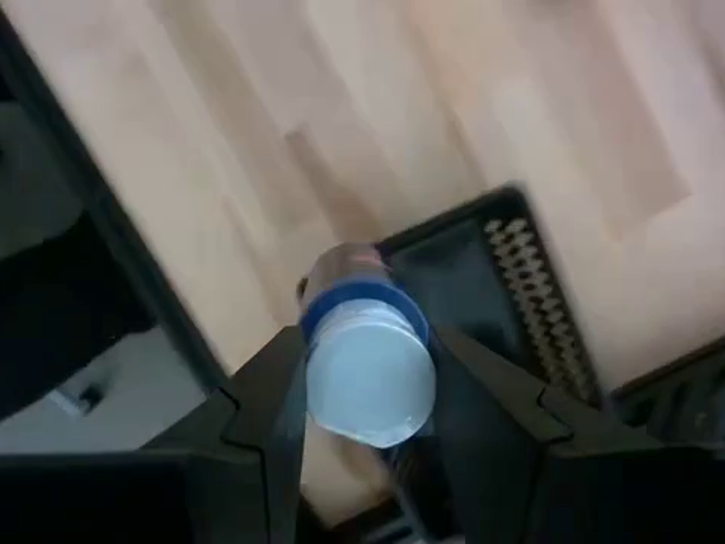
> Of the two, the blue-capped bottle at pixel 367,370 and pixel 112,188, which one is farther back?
pixel 112,188
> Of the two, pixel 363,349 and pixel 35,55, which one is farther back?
pixel 35,55
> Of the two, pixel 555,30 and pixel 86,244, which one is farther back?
pixel 86,244
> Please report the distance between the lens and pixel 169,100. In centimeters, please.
26.3 centimeters
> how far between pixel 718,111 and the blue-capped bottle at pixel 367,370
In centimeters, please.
27.6 centimeters
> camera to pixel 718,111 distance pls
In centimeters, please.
27.1 centimeters
